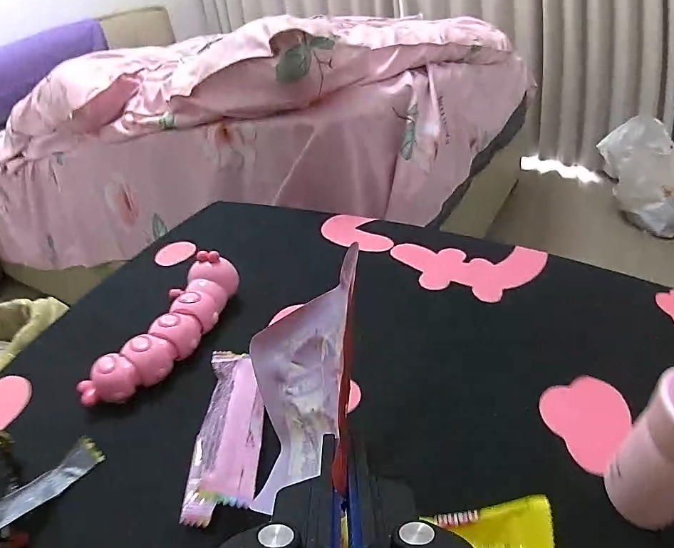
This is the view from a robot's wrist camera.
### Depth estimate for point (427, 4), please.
~188.0 centimetres.

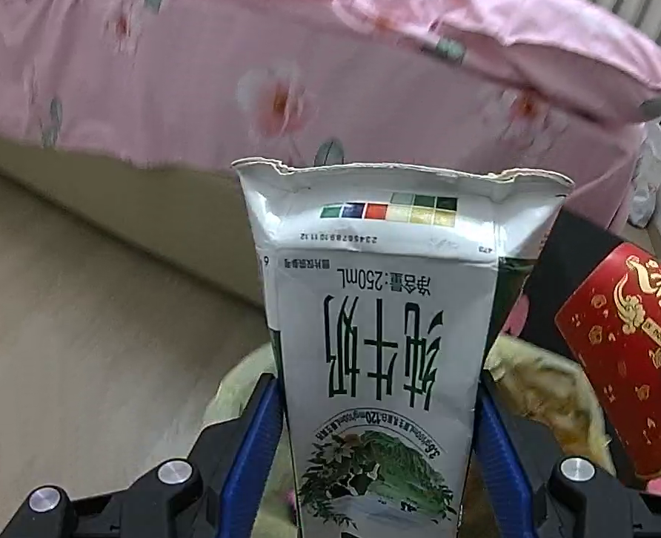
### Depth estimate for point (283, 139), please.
~61.9 centimetres.

